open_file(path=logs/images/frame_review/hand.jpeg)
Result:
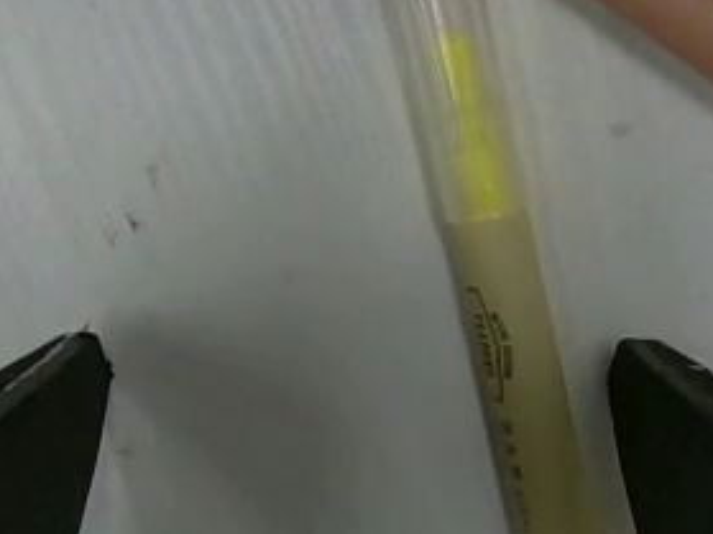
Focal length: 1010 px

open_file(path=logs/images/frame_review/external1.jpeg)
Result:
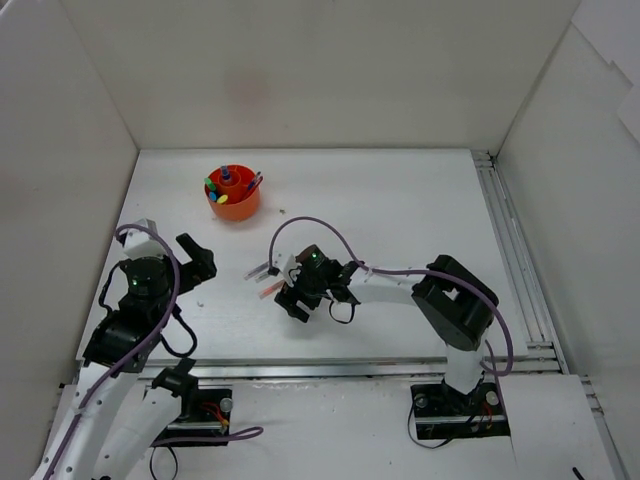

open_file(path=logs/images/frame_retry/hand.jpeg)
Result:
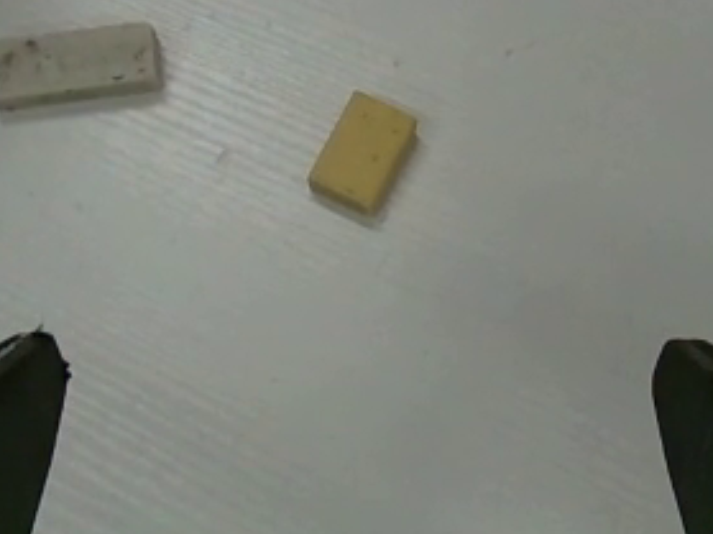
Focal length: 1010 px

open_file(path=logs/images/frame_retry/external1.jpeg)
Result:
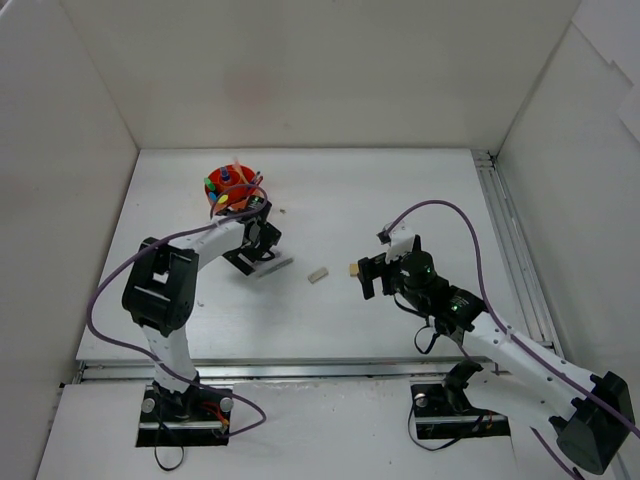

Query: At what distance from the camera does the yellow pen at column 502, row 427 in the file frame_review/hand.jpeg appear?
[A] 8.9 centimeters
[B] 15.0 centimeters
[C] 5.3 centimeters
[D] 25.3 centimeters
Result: B
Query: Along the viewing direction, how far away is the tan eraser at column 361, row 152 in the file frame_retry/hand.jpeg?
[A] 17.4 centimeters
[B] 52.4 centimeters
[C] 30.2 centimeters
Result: C
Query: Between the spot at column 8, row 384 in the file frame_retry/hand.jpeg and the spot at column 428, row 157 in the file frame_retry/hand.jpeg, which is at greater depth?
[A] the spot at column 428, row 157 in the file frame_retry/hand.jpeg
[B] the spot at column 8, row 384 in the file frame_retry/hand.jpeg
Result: A
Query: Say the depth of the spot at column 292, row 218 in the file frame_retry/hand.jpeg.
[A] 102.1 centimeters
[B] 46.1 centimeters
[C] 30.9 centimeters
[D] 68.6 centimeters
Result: C
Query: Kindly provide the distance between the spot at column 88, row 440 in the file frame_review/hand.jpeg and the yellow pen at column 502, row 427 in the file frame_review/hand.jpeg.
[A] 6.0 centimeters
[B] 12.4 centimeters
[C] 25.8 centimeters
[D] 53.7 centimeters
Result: A
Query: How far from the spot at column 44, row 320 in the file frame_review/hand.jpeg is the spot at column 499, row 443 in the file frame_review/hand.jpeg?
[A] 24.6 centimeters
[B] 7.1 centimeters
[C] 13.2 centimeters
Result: B
